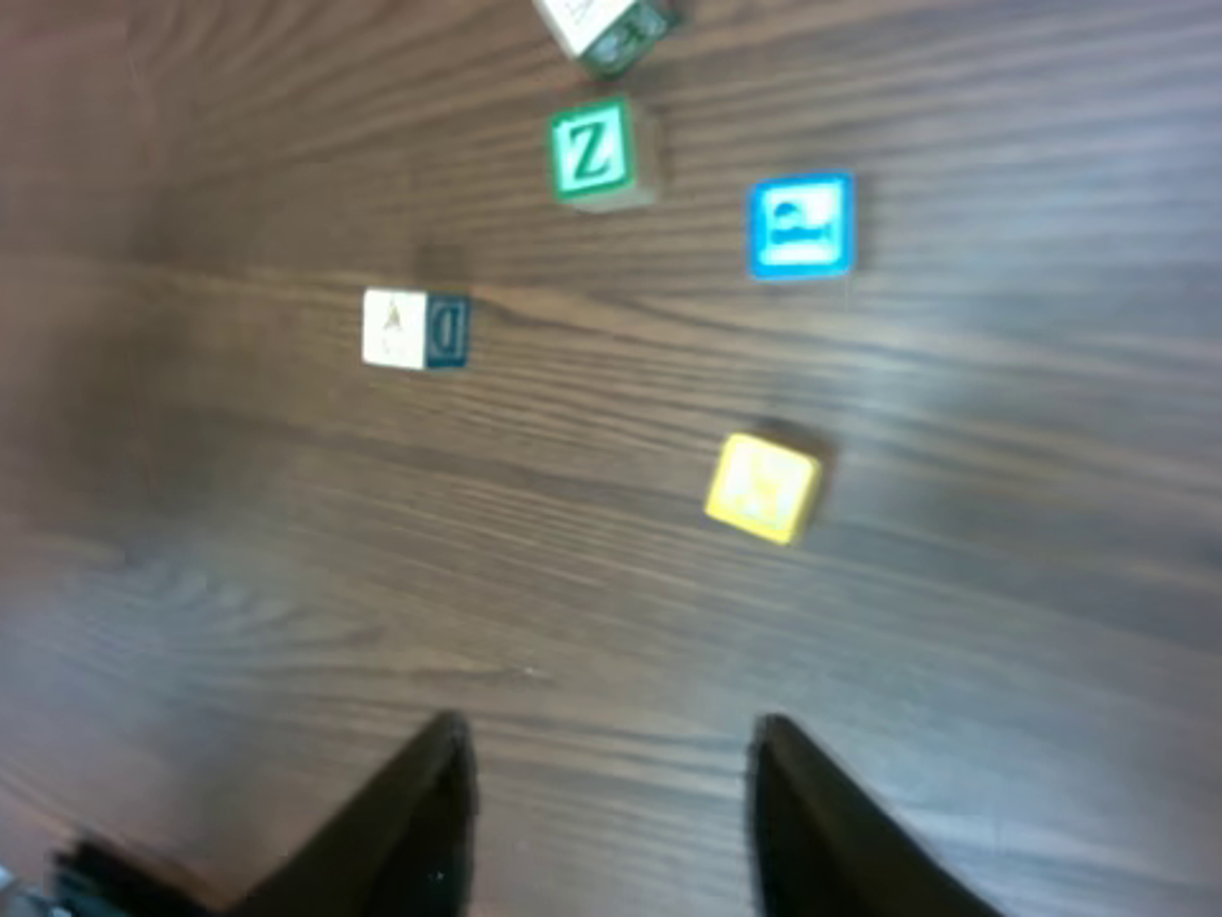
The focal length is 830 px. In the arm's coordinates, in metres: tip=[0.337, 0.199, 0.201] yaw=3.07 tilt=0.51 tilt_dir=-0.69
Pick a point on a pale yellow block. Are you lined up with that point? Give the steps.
Pale yellow block: pixel (762, 492)
Spot straight below the gripper: (862, 479)
Gap right in the picture: about -0.027 m
Gap up in the picture: about -0.002 m
Picture right, in the arm's axes = (cos(yaw), sin(yaw)) = (cos(3.07), sin(3.07)) = (-0.997, 0.072)
Picture up, in the arm's axes = (-sin(yaw), cos(yaw)) = (-0.072, -0.997)
Move = gap right * picture right + gap up * picture up = -0.027 * (-0.997, 0.072) + (-0.002) * (-0.072, -0.997) = (0.027, 0.000) m
New position = tip + move = (0.337, 0.199) + (0.027, 0.000) = (0.364, 0.199) m
Distance to move = sqrt(0.027^2 + 0.000^2) = 0.027 m
Lined up (within 0.02 m)? 0.027 >= 0.02, so no
